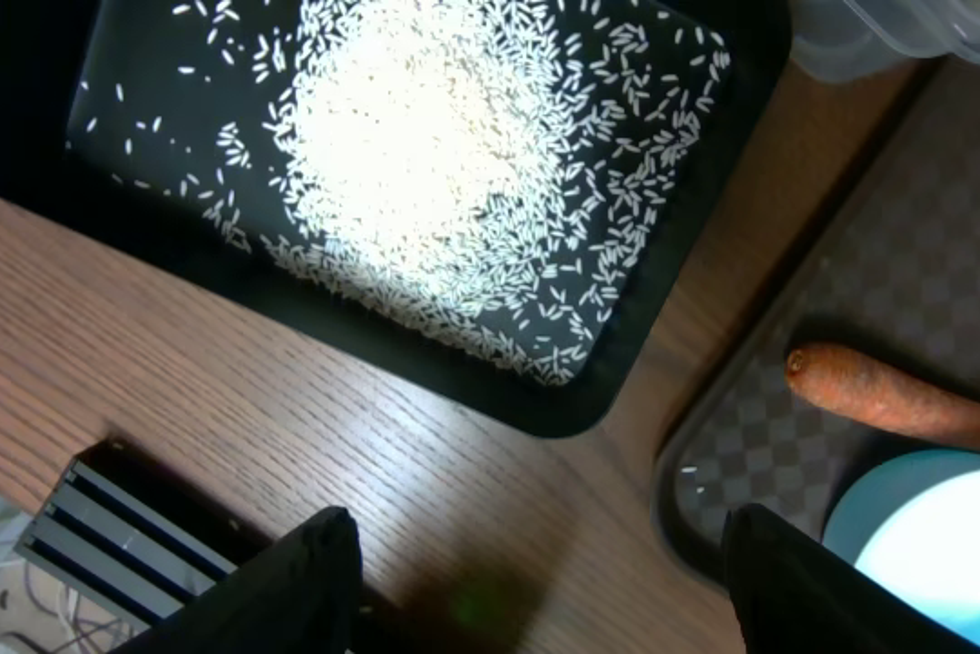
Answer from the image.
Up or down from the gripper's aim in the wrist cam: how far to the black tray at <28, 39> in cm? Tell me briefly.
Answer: Looks like 7.3 centimeters up.
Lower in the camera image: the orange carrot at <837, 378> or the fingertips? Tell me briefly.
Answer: In the camera image, the fingertips appear lower than the orange carrot at <837, 378>.
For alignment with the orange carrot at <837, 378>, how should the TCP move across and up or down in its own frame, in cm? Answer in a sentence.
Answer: The gripper should go 12.2 centimeters right and 5.1 centimeters down.
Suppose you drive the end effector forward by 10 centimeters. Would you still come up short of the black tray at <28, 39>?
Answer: Yep.
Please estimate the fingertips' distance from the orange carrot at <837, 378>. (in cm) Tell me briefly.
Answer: Close to 18.9 centimeters.
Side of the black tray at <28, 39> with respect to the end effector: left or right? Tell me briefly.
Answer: Should be left.
